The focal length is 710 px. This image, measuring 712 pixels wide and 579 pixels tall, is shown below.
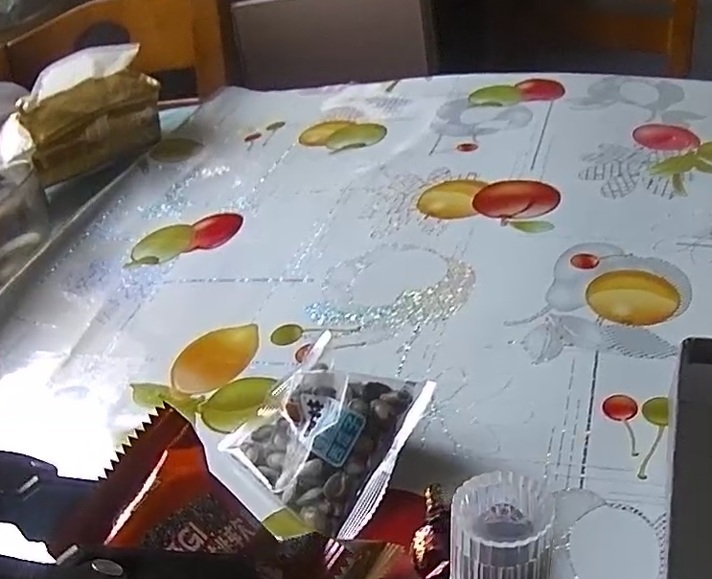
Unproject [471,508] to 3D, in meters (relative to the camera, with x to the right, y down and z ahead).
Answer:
(0.019, 0.036, 0.113)

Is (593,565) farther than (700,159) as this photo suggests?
No

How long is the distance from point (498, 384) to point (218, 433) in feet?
0.488

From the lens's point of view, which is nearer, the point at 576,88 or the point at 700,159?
the point at 700,159

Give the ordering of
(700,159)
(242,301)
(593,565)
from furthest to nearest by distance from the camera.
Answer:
1. (700,159)
2. (242,301)
3. (593,565)

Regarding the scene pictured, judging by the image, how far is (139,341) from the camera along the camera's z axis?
455 mm

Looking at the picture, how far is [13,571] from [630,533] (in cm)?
23.6

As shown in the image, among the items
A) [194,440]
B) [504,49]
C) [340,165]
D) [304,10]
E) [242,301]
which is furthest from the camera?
[504,49]

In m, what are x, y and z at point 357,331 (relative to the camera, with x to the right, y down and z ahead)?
(0.001, 0.024, 0.411)

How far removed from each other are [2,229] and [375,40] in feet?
2.878

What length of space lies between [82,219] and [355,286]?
0.286m

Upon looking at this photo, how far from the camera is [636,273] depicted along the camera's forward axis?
404 mm

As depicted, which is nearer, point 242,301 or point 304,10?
point 242,301

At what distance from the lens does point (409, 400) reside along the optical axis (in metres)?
0.311

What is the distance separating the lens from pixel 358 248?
1.589 ft

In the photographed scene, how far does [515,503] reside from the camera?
0.112 metres

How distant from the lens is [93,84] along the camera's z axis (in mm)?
686

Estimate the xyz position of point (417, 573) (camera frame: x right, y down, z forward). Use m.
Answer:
(0.022, 0.112, 0.266)

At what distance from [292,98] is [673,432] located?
1.975 ft

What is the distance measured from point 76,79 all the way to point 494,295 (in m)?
0.508

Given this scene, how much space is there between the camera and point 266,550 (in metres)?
0.183

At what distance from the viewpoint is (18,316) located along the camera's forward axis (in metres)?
0.507

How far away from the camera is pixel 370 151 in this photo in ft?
2.010
